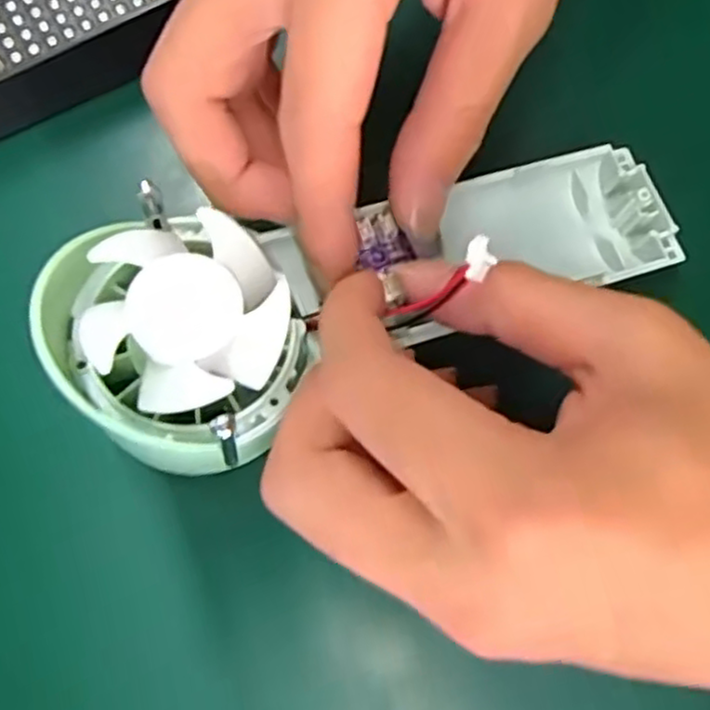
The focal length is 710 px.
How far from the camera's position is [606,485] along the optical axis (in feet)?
0.419

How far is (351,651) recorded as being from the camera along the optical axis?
204 millimetres

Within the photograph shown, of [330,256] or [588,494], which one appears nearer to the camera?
[588,494]

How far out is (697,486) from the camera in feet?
0.432

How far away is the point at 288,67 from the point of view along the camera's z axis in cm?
15.8

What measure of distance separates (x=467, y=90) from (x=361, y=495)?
102 millimetres

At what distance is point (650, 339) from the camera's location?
153 mm

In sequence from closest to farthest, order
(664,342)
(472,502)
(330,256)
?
(472,502), (664,342), (330,256)

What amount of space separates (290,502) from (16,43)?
0.574 feet

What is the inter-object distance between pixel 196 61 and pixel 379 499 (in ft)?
0.354

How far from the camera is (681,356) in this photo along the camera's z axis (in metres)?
0.151

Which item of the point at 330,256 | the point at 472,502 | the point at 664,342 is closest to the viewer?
the point at 472,502

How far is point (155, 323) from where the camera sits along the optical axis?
0.165 metres

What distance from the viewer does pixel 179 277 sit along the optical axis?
0.555 feet

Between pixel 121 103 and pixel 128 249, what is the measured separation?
0.317 ft

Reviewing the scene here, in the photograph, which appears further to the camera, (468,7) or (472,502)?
(468,7)

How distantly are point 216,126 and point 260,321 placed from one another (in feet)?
0.161

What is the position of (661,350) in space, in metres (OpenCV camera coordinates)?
(0.065, -0.001, 0.152)

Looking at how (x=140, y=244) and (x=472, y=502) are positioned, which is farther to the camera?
(x=140, y=244)

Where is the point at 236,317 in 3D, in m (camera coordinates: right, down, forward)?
(-0.028, -0.009, 0.167)

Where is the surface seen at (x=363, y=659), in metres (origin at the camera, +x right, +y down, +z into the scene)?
(0.002, 0.085, 0.198)

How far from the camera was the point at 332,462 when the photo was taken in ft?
0.514
